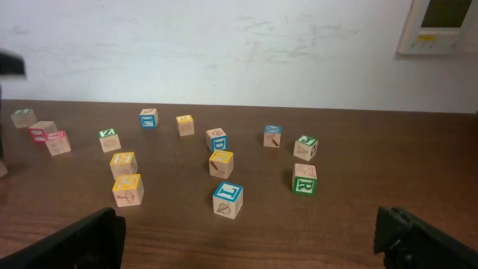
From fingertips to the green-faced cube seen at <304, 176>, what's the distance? 0.263 m.
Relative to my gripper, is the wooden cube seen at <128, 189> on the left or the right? Left.
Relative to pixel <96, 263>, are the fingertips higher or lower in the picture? Higher.
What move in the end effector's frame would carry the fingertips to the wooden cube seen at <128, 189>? 0.142 m to the left / 0.126 m down / 0.183 m forward.
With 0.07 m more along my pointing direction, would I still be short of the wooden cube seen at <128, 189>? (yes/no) Yes.
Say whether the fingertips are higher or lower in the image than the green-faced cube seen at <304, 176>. Lower.
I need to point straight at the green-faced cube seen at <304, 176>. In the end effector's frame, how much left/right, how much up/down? 0.093 m to the right / 0.124 m down.
